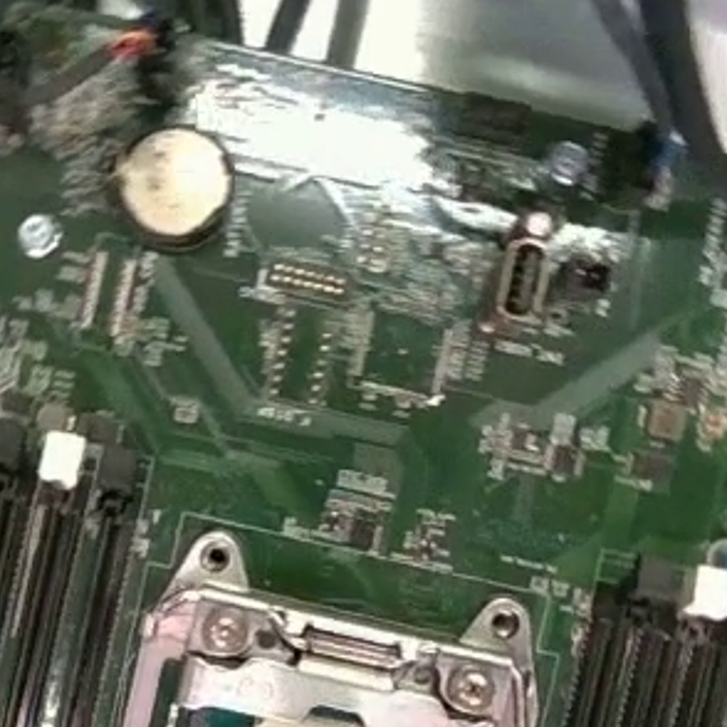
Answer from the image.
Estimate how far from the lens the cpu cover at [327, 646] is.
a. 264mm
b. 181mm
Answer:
b. 181mm
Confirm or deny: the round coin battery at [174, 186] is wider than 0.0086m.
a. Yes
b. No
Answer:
a. Yes
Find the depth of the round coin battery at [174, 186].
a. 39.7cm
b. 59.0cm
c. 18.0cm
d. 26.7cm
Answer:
c. 18.0cm
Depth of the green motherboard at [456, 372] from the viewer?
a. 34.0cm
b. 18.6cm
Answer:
b. 18.6cm
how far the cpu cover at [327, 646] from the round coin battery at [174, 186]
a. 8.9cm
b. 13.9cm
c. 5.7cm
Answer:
a. 8.9cm
